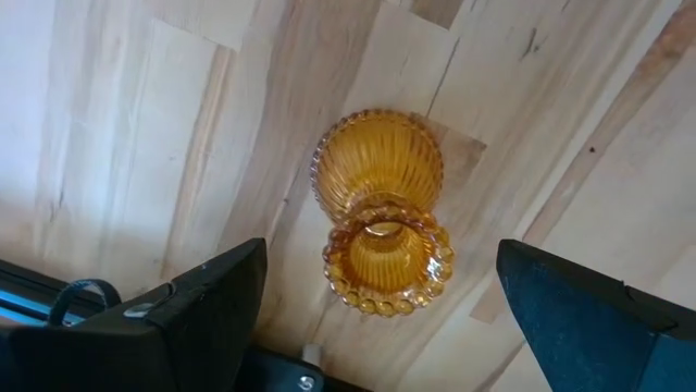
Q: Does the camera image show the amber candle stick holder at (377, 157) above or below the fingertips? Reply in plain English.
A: The amber candle stick holder at (377, 157) appears above the fingertips in the camera image.
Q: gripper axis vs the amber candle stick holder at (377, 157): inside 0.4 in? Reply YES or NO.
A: NO
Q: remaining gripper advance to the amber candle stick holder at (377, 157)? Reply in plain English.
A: Along where the gripper points, the separation between its tips and the amber candle stick holder at (377, 157) is 1.9 in.
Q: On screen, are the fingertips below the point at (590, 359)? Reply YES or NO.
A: NO.
